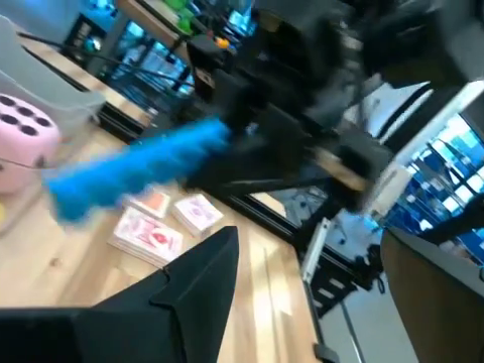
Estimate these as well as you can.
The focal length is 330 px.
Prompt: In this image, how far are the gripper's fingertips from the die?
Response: 14.5 inches

